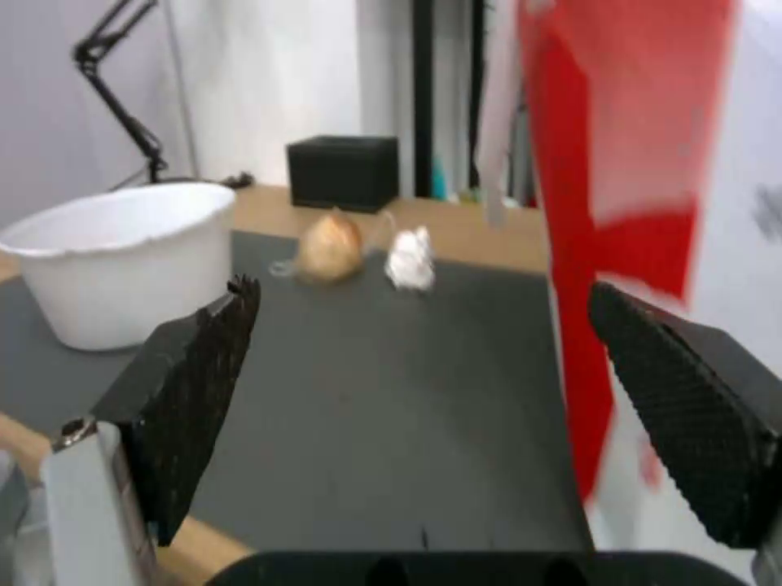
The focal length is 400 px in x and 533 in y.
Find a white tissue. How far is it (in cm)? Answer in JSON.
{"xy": [410, 263], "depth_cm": 49.2}
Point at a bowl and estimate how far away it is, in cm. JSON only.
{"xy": [118, 263], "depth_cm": 37.4}
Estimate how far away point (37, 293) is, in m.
0.393
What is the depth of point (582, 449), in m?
0.222
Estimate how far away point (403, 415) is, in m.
0.329
